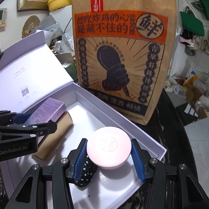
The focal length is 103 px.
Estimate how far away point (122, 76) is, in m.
0.149
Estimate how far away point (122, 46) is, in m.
0.117
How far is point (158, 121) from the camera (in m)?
0.205
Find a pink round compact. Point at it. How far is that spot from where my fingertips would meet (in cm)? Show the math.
Where the fingertips would meet: at (110, 141), depth ~ 12.9 cm
Pink round compact: at (108, 146), depth ~ 10.4 cm
Ahead = object depth - fingertip depth = 10.4 - 12.9 = -2.5 cm
Right of the fingertips ~ -0.1 cm
Down from the fingertips ~ -0.2 cm
Distance = sqrt(ahead**2 + right**2 + down**2) = sqrt((-2.5)**2 + (-0.1)**2 + (-0.2)**2) = 2.5 cm
